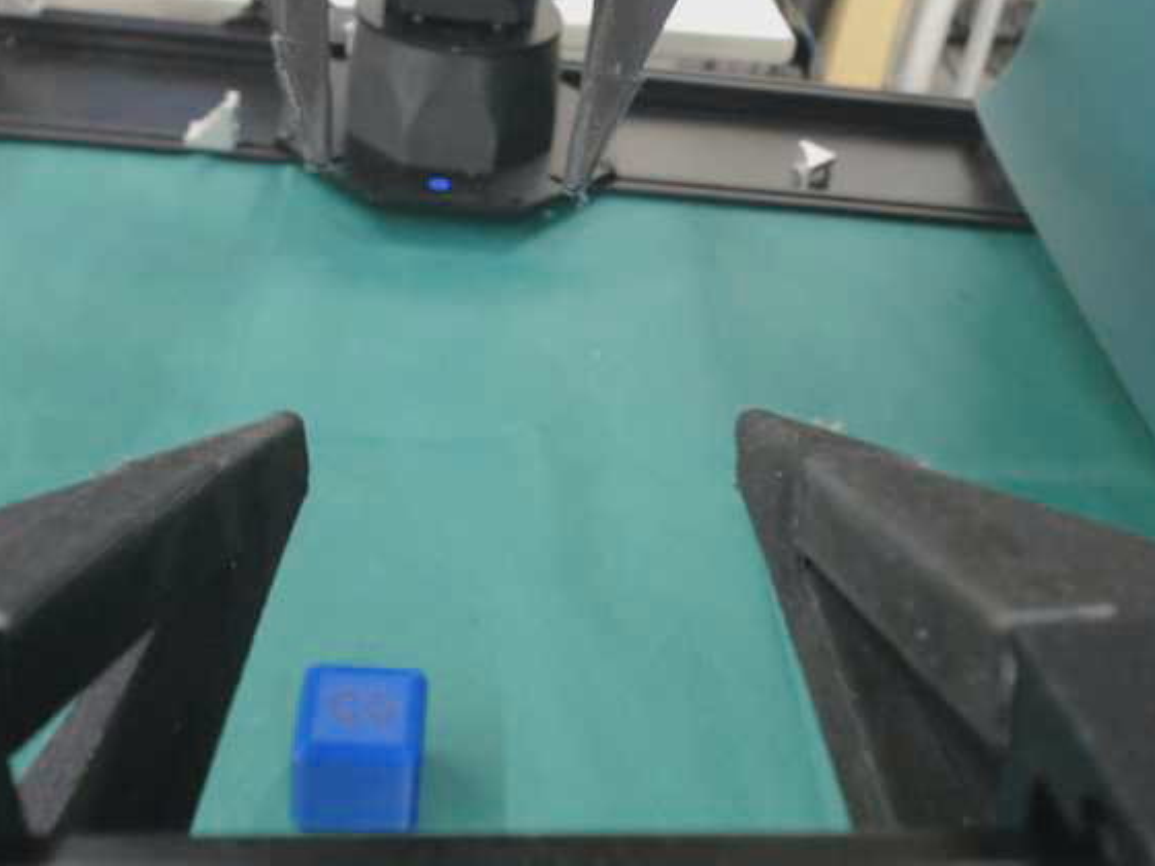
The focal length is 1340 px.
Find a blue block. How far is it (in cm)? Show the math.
Pixel: (361, 745)
Endpoints: (294, 748), (422, 752)
Apparent size = sqrt((422 - 294)**2 + (752 - 748)**2) = 128 px
True size ~ 3.8 cm
Distance from the camera = focal length * true size / apparent size = 1340 * 3.8 / 128 = 39.8 cm
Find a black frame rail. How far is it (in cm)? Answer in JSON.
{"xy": [861, 165], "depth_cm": 82.9}
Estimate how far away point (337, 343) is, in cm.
62.6
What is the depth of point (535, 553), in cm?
53.3
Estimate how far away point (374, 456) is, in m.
0.57
